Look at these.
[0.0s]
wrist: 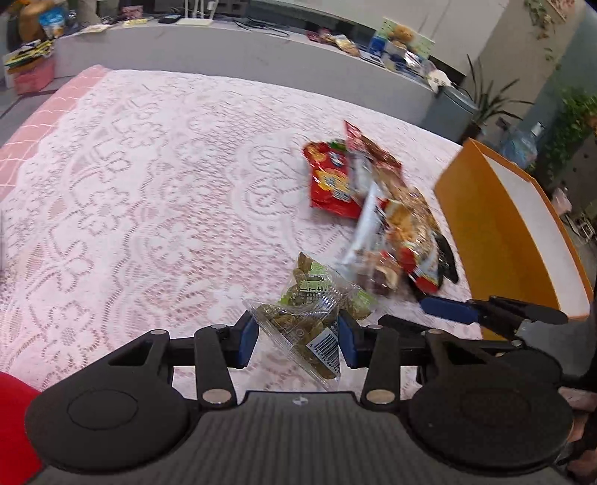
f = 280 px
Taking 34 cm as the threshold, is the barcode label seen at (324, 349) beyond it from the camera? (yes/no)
no
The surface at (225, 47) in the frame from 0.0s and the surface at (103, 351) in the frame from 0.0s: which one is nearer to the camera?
That would be the surface at (103, 351) in the frame from 0.0s.
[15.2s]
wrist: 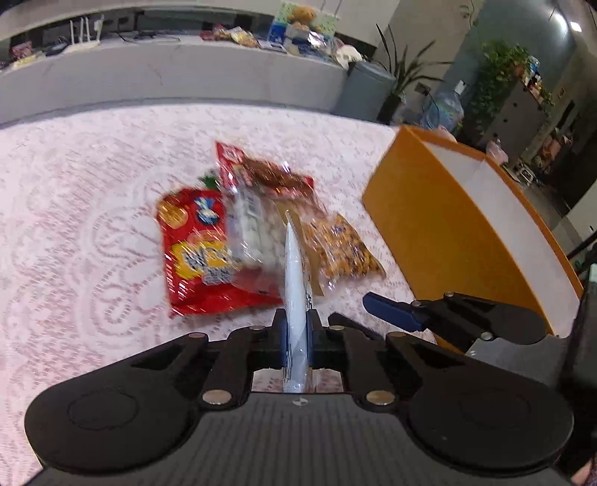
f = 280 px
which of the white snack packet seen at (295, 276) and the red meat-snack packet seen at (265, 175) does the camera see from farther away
The red meat-snack packet is more distant.
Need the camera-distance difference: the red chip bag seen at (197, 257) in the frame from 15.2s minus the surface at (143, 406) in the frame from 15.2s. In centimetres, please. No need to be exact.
Looks like 15 cm.
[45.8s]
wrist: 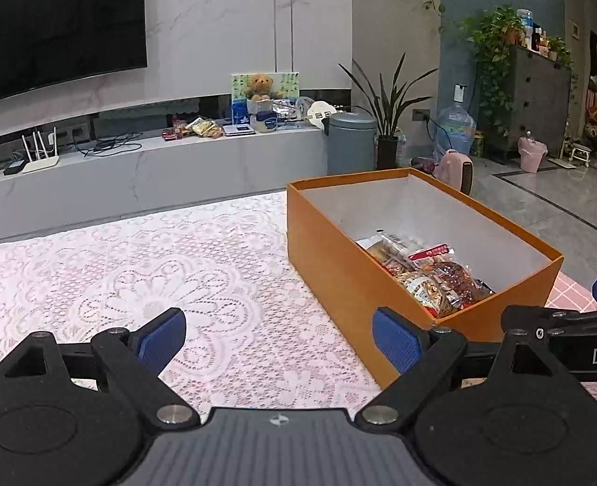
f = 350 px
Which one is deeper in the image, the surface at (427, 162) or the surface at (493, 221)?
That would be the surface at (427, 162).
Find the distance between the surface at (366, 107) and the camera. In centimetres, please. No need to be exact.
Depth: 197 cm.
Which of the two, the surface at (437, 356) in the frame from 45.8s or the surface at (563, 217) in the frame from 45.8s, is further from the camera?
I think the surface at (563, 217) in the frame from 45.8s.
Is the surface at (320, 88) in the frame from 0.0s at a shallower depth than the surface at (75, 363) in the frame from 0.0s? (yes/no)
no
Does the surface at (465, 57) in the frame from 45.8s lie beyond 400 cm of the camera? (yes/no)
no
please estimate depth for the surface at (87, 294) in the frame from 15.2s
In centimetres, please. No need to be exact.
About 17 cm.
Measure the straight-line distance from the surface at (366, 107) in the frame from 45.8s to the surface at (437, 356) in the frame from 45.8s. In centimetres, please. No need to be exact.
roughly 210 cm
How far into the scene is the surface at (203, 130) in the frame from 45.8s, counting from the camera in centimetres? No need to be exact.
Approximately 161 cm.
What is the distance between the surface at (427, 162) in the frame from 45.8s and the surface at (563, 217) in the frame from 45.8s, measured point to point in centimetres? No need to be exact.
Roughly 93 cm.
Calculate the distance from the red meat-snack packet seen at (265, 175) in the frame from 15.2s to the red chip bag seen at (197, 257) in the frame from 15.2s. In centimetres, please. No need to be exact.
My estimate is 11 cm.
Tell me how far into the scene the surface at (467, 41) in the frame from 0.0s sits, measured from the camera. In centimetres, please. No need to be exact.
The camera is 118 cm from the surface at (467, 41) in the frame from 0.0s.
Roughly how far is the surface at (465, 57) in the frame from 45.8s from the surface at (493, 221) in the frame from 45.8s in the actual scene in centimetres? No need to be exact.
Roughly 227 cm in a straight line.
